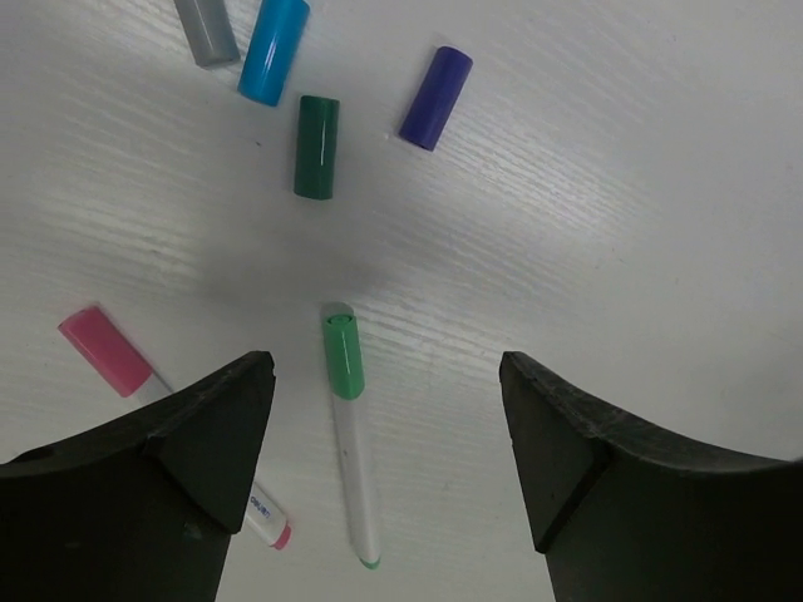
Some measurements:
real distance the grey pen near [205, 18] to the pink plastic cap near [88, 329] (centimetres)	10
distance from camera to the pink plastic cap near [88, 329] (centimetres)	16
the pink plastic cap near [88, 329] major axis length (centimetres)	3
